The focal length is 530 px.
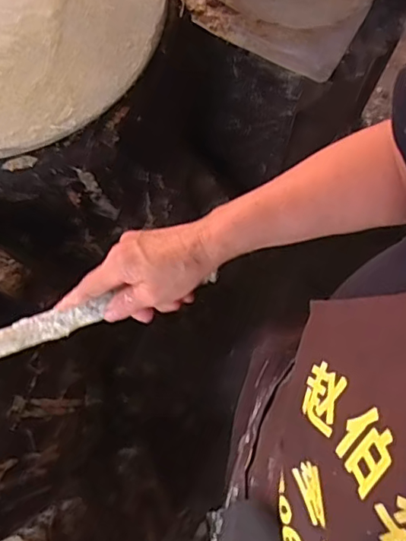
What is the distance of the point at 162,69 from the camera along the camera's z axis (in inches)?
37.36

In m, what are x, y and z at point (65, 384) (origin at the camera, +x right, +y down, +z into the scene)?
(-0.203, 0.165, 0.824)

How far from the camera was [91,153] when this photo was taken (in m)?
0.536

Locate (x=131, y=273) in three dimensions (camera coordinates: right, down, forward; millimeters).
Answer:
(-57, 2, 433)

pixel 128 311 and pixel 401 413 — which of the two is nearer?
pixel 401 413

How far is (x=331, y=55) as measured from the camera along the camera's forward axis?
2.772 feet

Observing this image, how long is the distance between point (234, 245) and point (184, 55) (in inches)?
23.99

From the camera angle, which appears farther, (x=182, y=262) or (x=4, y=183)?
(x=4, y=183)

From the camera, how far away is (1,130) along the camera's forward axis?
50.7 centimetres

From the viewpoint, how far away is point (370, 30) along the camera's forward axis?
3.241 feet

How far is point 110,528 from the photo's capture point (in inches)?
39.70

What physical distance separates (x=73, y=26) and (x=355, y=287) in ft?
1.344

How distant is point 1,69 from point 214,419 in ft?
3.283

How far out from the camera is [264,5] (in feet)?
2.380

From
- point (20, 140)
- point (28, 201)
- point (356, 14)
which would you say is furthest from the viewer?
point (356, 14)

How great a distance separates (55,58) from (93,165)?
0.113m

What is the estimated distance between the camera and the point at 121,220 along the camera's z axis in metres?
0.753

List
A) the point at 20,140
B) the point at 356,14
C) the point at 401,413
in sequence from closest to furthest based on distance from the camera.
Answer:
1. the point at 401,413
2. the point at 20,140
3. the point at 356,14

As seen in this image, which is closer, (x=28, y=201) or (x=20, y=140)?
(x=20, y=140)

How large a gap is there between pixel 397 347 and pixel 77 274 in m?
0.660

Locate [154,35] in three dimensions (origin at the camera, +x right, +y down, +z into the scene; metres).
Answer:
(-0.051, -0.245, 0.533)

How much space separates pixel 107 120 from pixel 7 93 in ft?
0.324

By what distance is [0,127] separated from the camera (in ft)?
1.668
